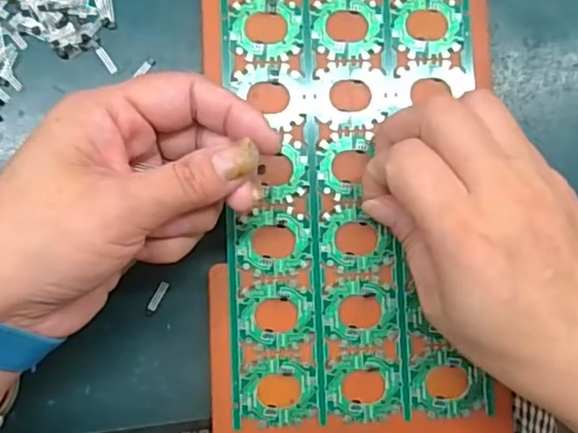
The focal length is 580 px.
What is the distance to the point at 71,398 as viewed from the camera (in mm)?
274

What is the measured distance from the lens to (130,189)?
198mm

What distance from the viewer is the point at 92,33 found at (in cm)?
28.6

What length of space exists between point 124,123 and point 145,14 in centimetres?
9.8

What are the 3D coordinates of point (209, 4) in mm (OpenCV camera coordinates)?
(-38, -101, 276)

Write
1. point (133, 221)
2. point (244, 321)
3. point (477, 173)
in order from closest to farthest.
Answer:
point (133, 221) → point (477, 173) → point (244, 321)

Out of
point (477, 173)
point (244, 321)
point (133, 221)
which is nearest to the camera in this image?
point (133, 221)

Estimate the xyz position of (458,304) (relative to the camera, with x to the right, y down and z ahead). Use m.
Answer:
(0.064, 0.033, 0.221)

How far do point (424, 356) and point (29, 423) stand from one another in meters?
0.187

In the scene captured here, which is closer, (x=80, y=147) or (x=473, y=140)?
(x=80, y=147)

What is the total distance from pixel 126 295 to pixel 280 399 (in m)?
0.088

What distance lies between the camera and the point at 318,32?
27.8cm

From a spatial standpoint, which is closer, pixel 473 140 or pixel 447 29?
pixel 473 140

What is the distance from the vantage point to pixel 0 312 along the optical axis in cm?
19.7

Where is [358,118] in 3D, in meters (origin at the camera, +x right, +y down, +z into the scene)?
(0.033, -0.047, 0.277)

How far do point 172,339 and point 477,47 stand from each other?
0.204 meters

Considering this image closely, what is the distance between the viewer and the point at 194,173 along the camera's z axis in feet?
0.705

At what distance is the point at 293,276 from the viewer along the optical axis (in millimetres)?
271

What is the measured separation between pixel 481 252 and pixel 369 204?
59 millimetres

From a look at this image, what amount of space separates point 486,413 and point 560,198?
109 millimetres

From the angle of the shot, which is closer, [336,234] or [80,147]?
[80,147]

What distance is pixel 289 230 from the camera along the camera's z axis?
0.272 m

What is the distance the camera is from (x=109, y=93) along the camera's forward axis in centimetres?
21.4
